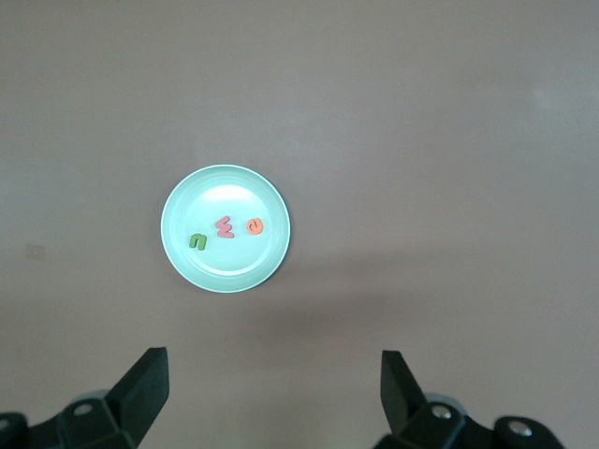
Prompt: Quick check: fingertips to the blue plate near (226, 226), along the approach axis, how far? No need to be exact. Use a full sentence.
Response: Along the gripper's pointing direction, the blue plate lies ahead of the fingertips by 416 mm.

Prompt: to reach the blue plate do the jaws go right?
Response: No.

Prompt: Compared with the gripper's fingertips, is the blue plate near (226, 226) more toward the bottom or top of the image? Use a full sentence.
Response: The blue plate near (226, 226) is nearer the top of the image than the gripper's fingertips.

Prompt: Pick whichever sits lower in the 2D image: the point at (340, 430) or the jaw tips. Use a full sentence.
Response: In the 2D image, the point at (340, 430) appears lower than the jaw tips.

